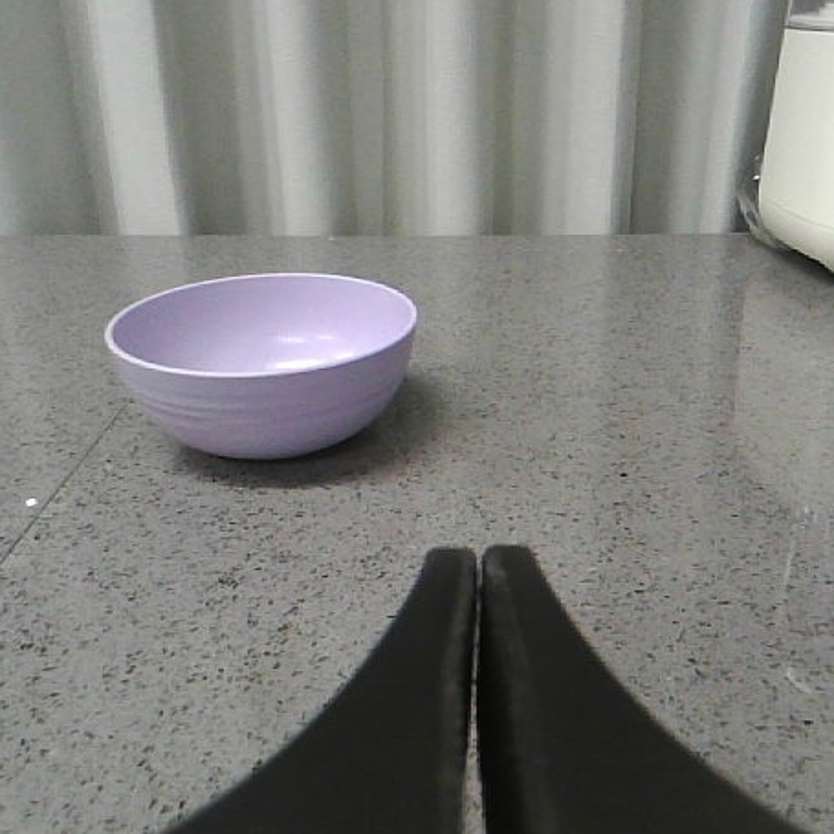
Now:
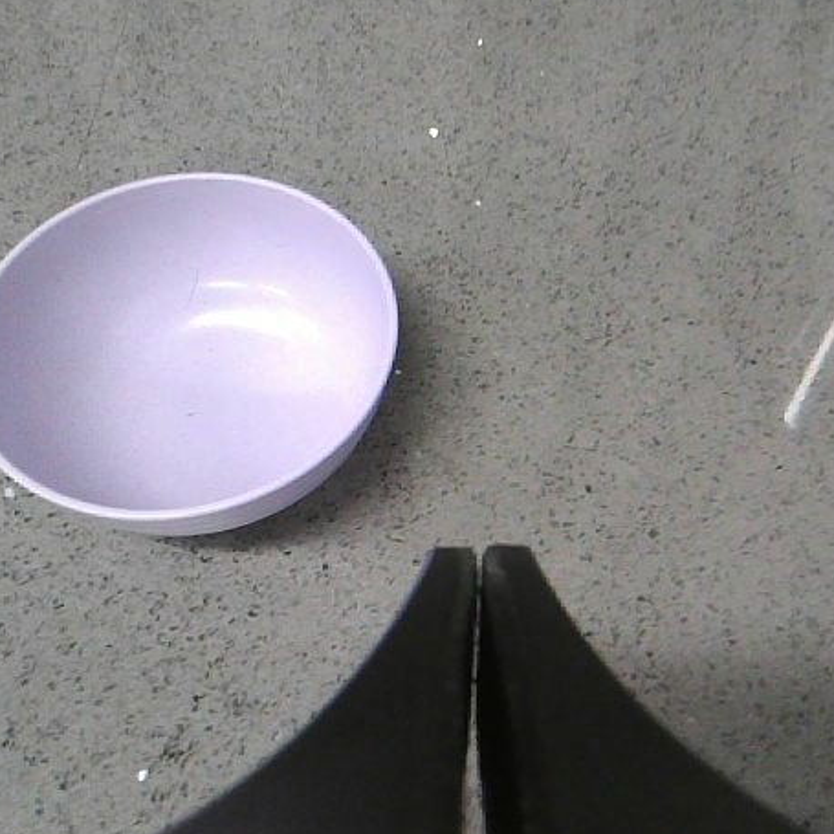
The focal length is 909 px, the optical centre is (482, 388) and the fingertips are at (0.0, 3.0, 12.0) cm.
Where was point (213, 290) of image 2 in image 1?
[280, 342]
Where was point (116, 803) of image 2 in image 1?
[175, 606]
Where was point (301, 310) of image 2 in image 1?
[344, 346]
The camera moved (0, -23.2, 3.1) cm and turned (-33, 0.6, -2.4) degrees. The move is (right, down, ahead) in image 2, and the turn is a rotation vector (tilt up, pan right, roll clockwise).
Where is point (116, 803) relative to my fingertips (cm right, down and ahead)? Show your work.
In image 1: (175, 606)
Lens distortion: small
With the camera's turn undone = (175, 606) rotated by (33, -0.6, 2.4) degrees = (155, 51)
Shift in y = 51 - 803 = -752 px
Pixels from centre = 51 - 388 = -337 px
Depth = (focal length · move down - pixels from centre · move ahead) / shift = (909 · (-23.2) - (-337) · 3.1) / (-752) = (-21088.8 - (-1044.7)) / (-752) = -20044.1 / (-752) = 26.7 cm
Right of the camera ≈ -10.6 cm
Down from the camera ≈ 12.1 cm
Offset = (right, down, depth) - fingertips = (-10.6, 12.1, 26.7) - (0.0, 3.0, 12.0) = (-10.6, 9.1, 14.7) cm
Between the fingers? no
